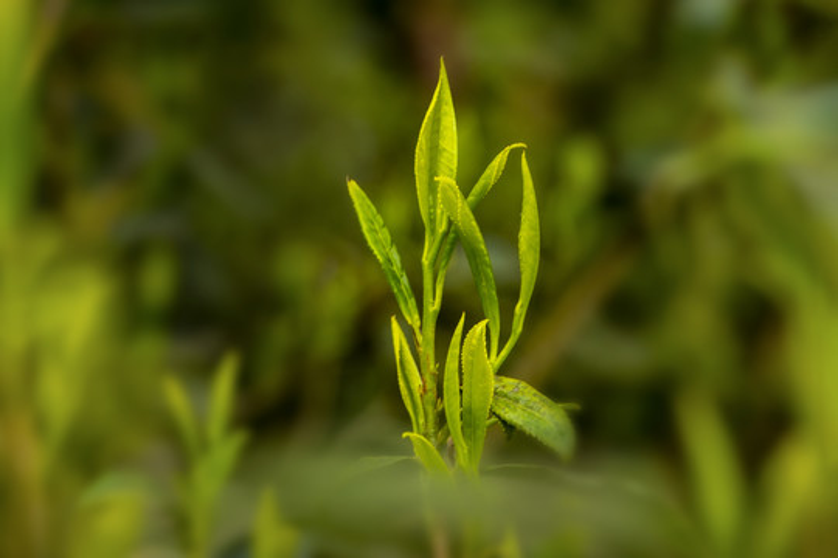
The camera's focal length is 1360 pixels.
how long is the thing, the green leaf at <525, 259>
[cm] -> 4.2
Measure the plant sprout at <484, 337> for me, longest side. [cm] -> 8.1
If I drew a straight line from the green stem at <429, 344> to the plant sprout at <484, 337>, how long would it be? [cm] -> 1.3
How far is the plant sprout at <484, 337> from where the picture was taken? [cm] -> 25.9
